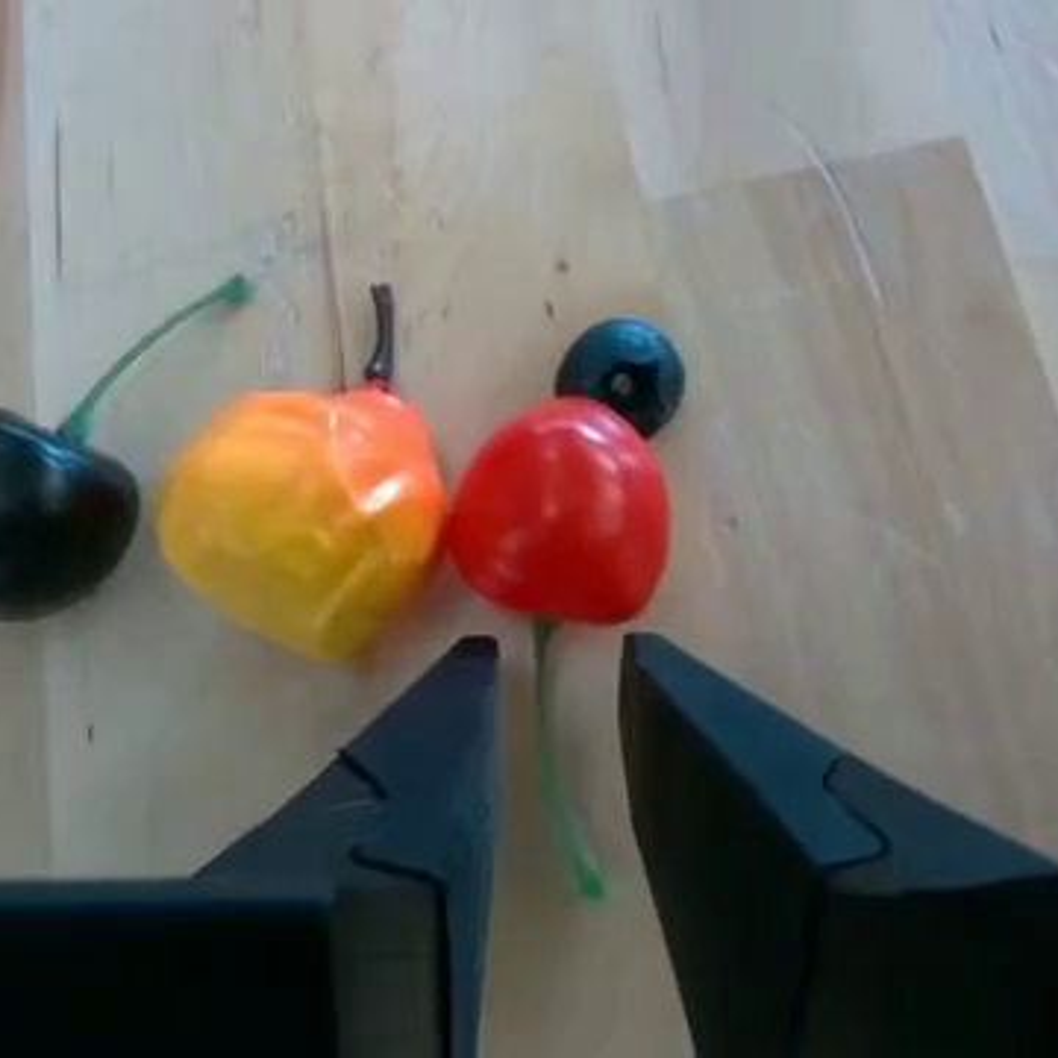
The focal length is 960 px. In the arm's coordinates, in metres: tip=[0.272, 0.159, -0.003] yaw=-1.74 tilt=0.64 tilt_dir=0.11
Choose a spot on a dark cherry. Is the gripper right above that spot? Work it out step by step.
Dark cherry: at (19, 515)
Where the gripper would land: (585, 697)
Gap right in the image ≈ -0.063 m
Gap up in the image ≈ 0.020 m
Image right, in the arm's axes = (cos(yaw), sin(yaw)) = (cos(-1.74), sin(-1.74)) = (-0.168, -0.986)
Image up, in the arm's axes = (-sin(yaw), cos(yaw)) = (0.986, -0.168)
Move = gap right × image right + gap up × image up = -0.063 × (-0.168, -0.986) + 0.020 × (0.986, -0.168) = (0.030, 0.059) m
Target = tip + move = (0.272, 0.159) + (0.030, 0.059) = (0.302, 0.218) m
Length of the move = √(0.030² + 0.059²) = 0.066 m
Lined up (within 0.02 m)? 0.066 ≥ 0.02, so no
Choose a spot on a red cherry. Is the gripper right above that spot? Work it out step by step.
Red cherry: at (562, 506)
Where the gripper would land: (585, 697)
Gap right in the image ≈ 0.001 m
Gap up in the image ≈ 0.017 m
Image right, in the arm's axes = (cos(yaw), sin(yaw)) = (cos(-1.74), sin(-1.74)) = (-0.168, -0.986)
Image up, in the arm's axes = (-sin(yaw), cos(yaw)) = (0.986, -0.168)
Move = gap right × image right + gap up × image up = 0.001 × (-0.168, -0.986) + 0.017 × (0.986, -0.168) = (0.017, -0.004) m
Target = tip + move = (0.272, 0.159) + (0.017, -0.004) = (0.289, 0.155) m
Length of the move = √(0.017² + (-0.004)²) = 0.017 m
Lined up (within 0.02 m)? 0.017 < 0.02, so yes
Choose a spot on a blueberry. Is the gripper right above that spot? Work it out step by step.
Blueberry: at (624, 371)
Where the gripper would land: (585, 697)
Gap right in the image ≈ 0.007 m
Gap up in the image ≈ 0.038 m
Image right, in the arm's axes = (cos(yaw), sin(yaw)) = (cos(-1.74), sin(-1.74)) = (-0.168, -0.986)
Image up, in the arm's axes = (-sin(yaw), cos(yaw)) = (0.986, -0.168)
Move = gap right × image right + gap up × image up = 0.007 × (-0.168, -0.986) + 0.038 × (0.986, -0.168) = (0.036, -0.013) m
Target = tip + move = (0.272, 0.159) + (0.036, -0.013) = (0.308, 0.146) m
Length of the move = √(0.036² + (-0.013)²) = 0.038 m
Lined up (within 0.02 m)? 0.038 ≥ 0.02, so no
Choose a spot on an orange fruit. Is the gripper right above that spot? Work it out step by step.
Orange fruit: at (307, 521)
Where the gripper would land: (585, 697)
Gap right in the image ≈ -0.024 m
Gap up in the image ≈ 0.015 m
Image right, in the arm's axes = (cos(yaw), sin(yaw)) = (cos(-1.74), sin(-1.74)) = (-0.168, -0.986)
Image up, in the arm's axes = (-sin(yaw), cos(yaw)) = (0.986, -0.168)
Move = gap right × image right + gap up × image up = -0.024 × (-0.168, -0.986) + 0.015 × (0.986, -0.168) = (0.019, 0.021) m
Target = tip + move = (0.272, 0.159) + (0.019, 0.021) = (0.291, 0.180) m
Length of the move = √(0.019² + 0.021²) = 0.028 m
Lined up (within 0.02 m)? 0.028 ≥ 0.02, so no
